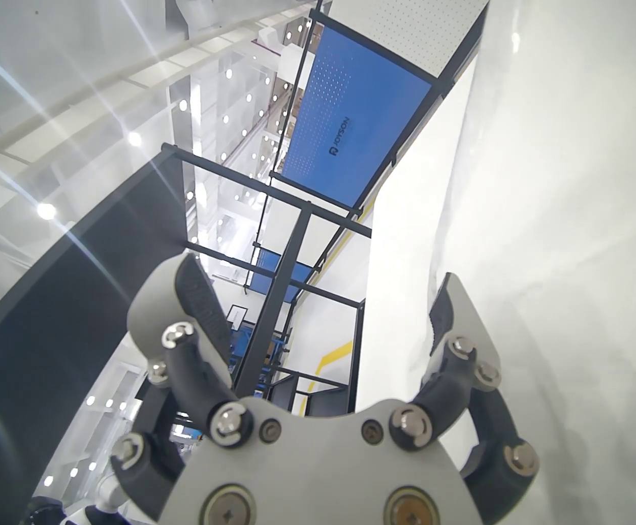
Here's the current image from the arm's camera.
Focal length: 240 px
Looking at this photo, what's the depth of the surface at (190, 13)?

3.47 metres.

What's the depth of the surface at (436, 100) in this frame?

1.93 metres.

What's the camera depth reading for the surface at (416, 96)?

1.94 metres.

